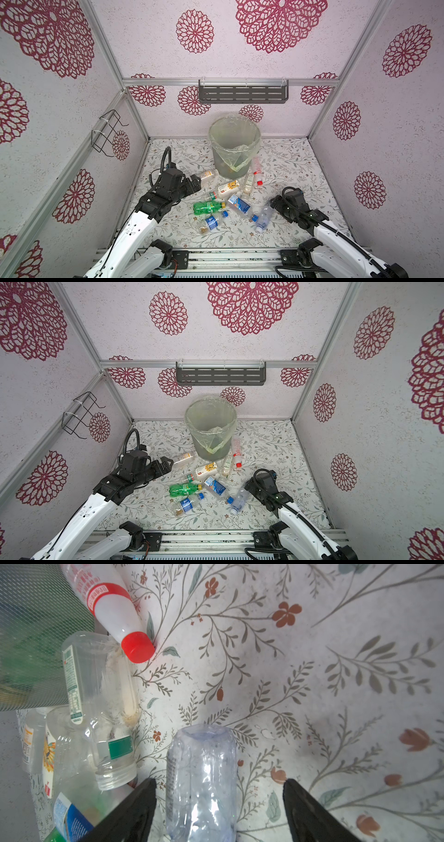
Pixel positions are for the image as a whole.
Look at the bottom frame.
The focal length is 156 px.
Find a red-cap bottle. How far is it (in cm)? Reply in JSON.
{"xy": [112, 609], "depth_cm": 16.6}
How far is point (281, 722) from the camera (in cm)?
12.1
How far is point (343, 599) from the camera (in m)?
0.099
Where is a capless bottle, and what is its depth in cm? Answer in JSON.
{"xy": [100, 708], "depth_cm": 16.7}
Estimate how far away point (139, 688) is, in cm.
20.5
